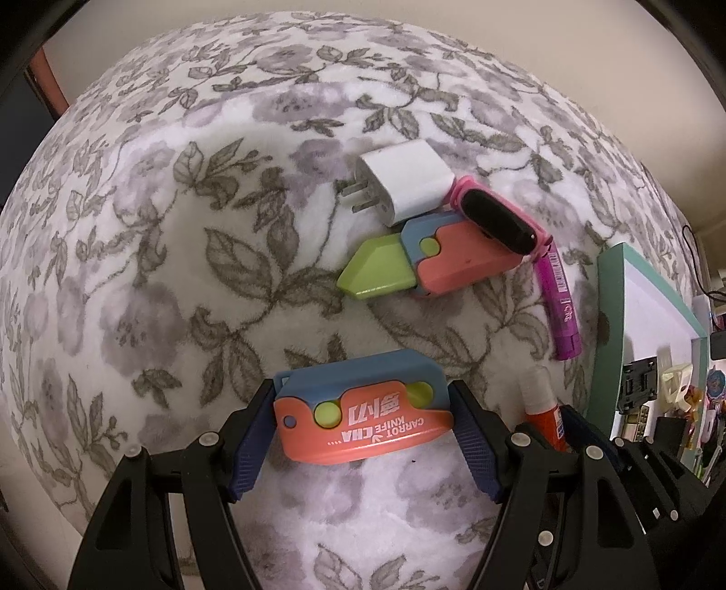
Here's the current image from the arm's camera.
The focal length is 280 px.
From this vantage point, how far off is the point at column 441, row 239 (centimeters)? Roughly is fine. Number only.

13

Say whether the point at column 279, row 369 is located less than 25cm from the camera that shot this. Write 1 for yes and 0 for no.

1

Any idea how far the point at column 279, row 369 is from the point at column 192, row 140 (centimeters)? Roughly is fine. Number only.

19

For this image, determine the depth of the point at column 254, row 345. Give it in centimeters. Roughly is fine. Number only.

13

